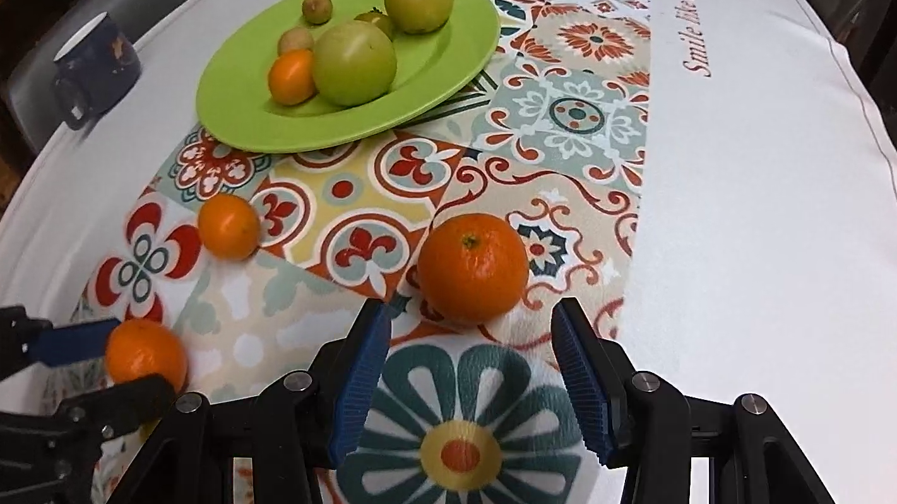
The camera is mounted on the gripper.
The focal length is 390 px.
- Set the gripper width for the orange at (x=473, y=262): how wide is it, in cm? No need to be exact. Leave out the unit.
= 4
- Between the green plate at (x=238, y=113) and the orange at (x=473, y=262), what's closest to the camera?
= orange
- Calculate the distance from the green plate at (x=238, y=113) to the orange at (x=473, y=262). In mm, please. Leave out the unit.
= 179
